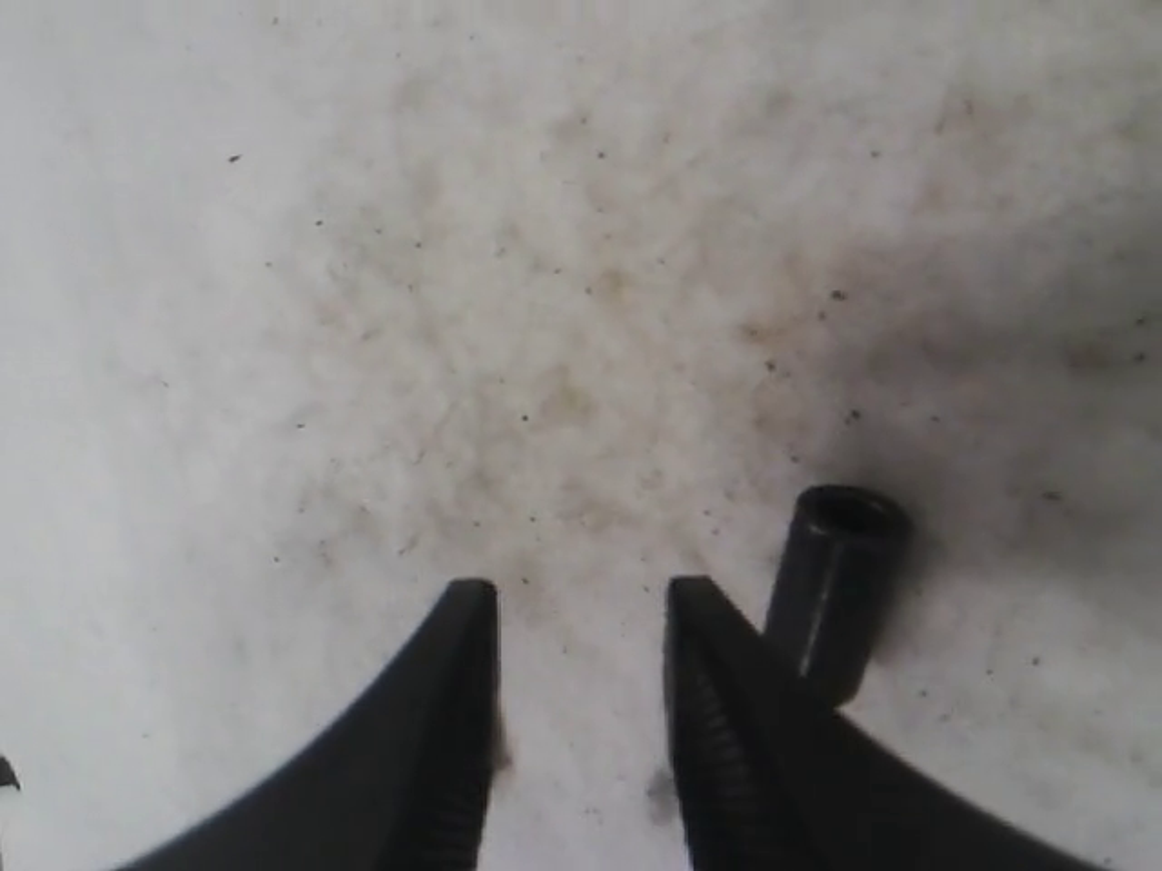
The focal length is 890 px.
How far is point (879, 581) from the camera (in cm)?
14.2
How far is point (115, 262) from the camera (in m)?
0.284
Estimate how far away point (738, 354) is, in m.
0.156
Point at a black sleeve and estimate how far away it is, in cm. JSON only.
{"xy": [836, 581], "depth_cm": 14.2}
